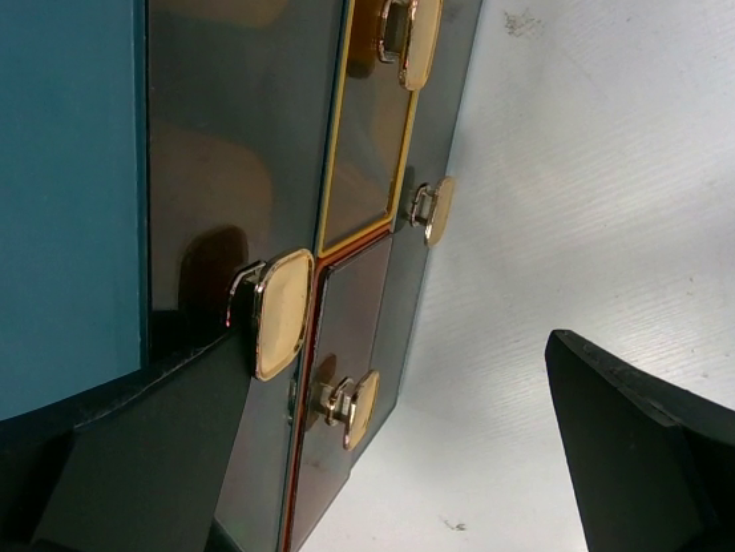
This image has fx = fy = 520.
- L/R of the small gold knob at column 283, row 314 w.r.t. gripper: Left
